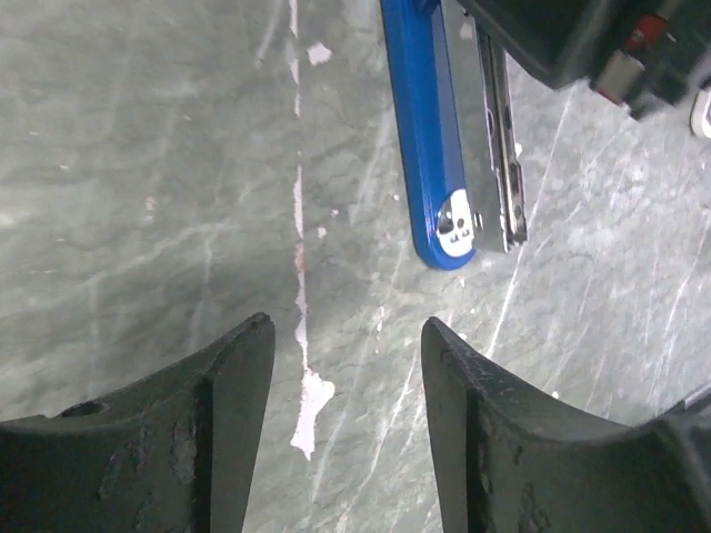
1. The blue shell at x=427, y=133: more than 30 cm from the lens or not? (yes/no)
No
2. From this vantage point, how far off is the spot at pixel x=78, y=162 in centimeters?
12.8 cm
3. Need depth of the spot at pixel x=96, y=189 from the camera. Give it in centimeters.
13.2 cm
